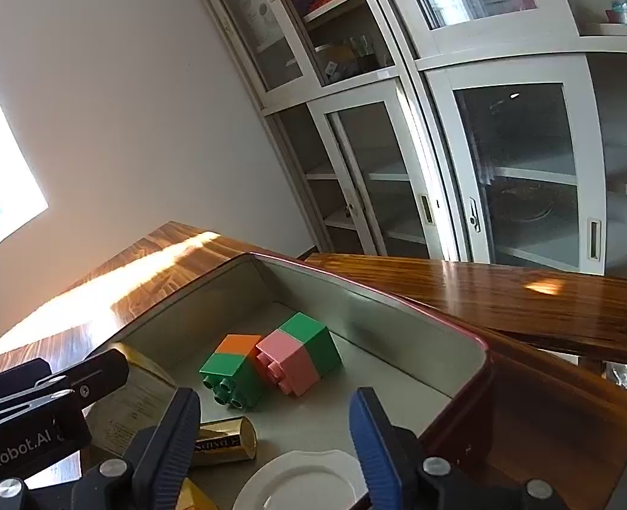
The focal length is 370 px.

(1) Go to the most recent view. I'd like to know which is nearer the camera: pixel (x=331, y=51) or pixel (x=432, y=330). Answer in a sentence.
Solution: Pixel (x=432, y=330) is nearer the lens.
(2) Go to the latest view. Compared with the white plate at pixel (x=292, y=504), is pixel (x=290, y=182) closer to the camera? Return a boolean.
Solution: False
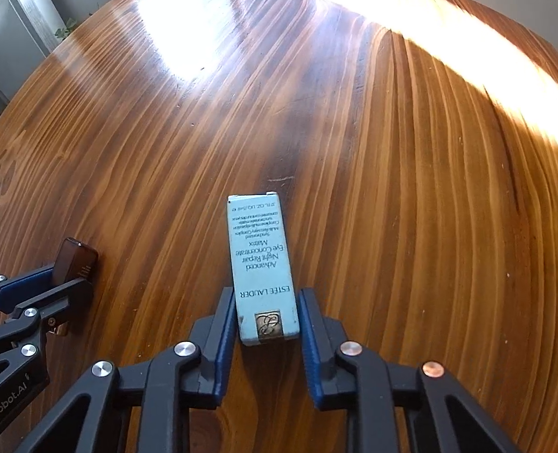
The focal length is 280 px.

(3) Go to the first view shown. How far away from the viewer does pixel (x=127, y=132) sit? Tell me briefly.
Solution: About 124.2 cm.
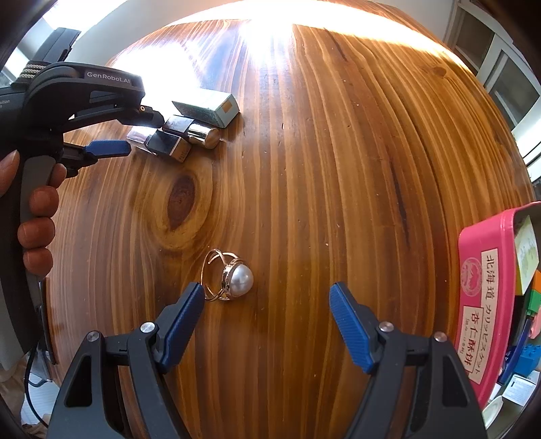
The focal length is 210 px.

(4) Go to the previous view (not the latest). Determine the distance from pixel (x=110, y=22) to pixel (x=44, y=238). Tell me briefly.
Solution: About 35.7 cm apart.
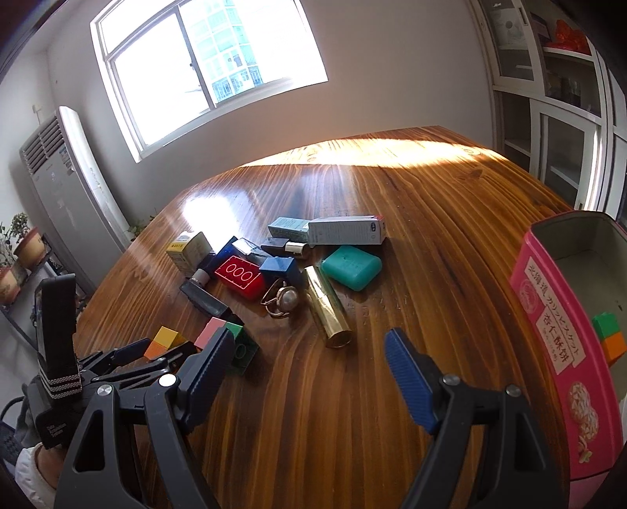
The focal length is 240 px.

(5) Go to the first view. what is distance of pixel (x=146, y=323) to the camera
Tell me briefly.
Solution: About 27.6 cm.
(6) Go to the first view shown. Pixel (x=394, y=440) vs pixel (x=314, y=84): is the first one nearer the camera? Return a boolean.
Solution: True
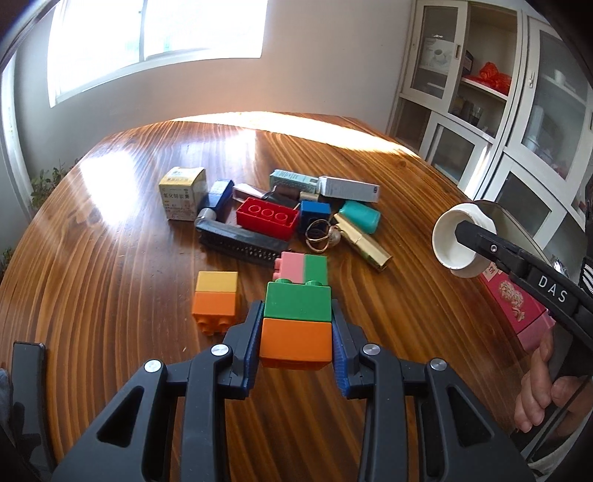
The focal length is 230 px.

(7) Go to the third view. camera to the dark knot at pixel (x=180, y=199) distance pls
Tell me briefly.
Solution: About 15.7 cm from the camera.
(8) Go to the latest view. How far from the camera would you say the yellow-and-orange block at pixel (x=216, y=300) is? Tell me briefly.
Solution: Depth: 15.2 cm.
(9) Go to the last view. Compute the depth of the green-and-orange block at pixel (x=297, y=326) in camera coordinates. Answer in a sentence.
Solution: It's 9.6 cm away.
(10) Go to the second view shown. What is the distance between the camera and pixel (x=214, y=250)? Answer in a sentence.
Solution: Pixel (x=214, y=250) sits about 12.4 cm away.
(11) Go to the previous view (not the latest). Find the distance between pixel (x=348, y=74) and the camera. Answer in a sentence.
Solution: It's roughly 90.5 cm from the lens.
